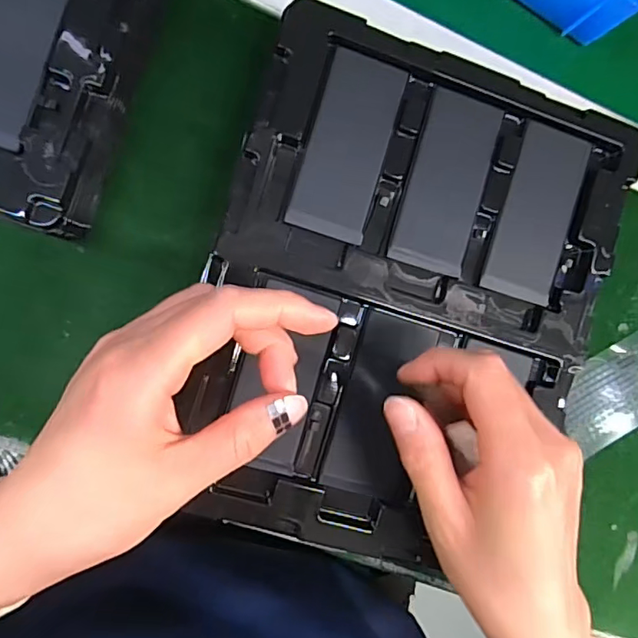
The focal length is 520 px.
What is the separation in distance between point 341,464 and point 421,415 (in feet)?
0.275

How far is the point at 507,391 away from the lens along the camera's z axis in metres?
0.212

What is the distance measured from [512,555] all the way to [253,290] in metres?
0.146

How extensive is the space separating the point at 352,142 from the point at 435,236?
6.9 cm

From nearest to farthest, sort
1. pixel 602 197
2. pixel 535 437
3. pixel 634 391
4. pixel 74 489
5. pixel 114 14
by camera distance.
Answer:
pixel 74 489 → pixel 535 437 → pixel 114 14 → pixel 602 197 → pixel 634 391

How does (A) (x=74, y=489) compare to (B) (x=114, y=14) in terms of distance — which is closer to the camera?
(A) (x=74, y=489)

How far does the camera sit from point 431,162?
0.950 feet

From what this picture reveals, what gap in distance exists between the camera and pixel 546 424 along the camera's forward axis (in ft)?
0.707

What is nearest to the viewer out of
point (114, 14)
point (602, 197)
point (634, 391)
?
point (114, 14)

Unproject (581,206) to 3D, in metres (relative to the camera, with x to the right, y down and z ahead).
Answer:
(0.151, -0.065, 0.299)

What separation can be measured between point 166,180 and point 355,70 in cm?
12.5

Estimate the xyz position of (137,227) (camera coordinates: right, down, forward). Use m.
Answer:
(-0.108, -0.055, 0.310)

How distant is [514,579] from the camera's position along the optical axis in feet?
0.683

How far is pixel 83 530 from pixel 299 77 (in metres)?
0.233

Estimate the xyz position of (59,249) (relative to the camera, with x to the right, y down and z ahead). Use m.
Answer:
(-0.151, -0.040, 0.303)

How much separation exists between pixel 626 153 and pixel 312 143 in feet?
0.592

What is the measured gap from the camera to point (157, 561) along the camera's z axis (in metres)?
0.306

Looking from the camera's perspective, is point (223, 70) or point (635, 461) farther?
point (635, 461)

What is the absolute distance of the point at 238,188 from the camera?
272 millimetres

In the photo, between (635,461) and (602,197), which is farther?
(635,461)

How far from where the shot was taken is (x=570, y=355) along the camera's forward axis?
0.299 metres

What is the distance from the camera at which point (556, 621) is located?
0.219 m

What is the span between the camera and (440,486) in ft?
0.712
